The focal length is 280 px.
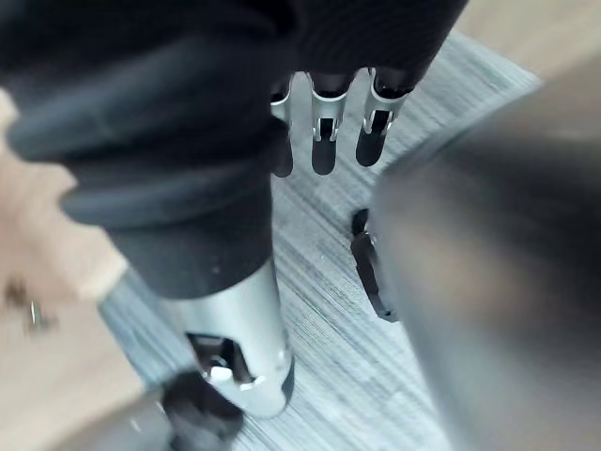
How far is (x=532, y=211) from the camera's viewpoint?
10.6 cm

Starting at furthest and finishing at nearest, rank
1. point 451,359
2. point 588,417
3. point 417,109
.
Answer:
point 417,109, point 451,359, point 588,417

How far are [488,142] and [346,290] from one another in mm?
491

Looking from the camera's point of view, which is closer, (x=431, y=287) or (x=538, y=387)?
(x=538, y=387)

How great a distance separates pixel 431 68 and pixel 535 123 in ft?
1.873

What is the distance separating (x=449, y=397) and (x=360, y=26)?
0.412 feet

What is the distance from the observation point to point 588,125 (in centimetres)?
11.0

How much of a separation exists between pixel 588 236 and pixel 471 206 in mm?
36

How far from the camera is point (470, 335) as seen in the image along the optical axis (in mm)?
104

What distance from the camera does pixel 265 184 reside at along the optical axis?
66 mm

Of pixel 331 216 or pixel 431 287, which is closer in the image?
pixel 431 287

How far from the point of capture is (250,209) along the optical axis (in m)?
0.067

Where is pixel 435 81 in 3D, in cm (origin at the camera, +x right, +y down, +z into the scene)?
(28.9, -31.0, 57.1)

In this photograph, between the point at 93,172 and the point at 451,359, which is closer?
the point at 93,172

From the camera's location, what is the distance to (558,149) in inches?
4.30

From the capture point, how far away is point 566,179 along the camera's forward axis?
0.341 ft

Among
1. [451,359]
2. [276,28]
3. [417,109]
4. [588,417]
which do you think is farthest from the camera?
[417,109]

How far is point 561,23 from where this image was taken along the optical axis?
1.206ft

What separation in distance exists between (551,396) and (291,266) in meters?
0.535

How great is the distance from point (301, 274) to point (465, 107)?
46.4 centimetres

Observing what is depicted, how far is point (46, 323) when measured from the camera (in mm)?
498

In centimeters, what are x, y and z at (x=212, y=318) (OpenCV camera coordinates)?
(-3.2, 3.4, 11.8)

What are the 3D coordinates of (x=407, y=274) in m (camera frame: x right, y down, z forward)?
(0.051, 0.017, 0.126)
